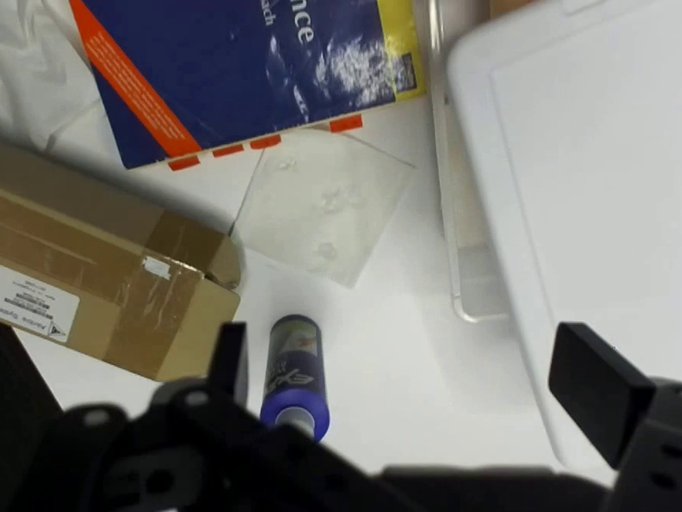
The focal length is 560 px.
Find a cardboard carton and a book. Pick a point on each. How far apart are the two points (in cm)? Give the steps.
Cardboard carton: at (49, 254), depth ≈ 45.3 cm
Book: at (257, 68), depth ≈ 41.8 cm
Gap across the image ≈ 21.7 cm
Depth gap = 45.3 - 41.8 = 3.5 cm
Total distance = √(gap across the image² + depth gap²) = √(21.7² + 3.5²) = 22.0 cm
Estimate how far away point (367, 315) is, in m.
0.54
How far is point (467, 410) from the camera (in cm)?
58.1
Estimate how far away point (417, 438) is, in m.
0.59
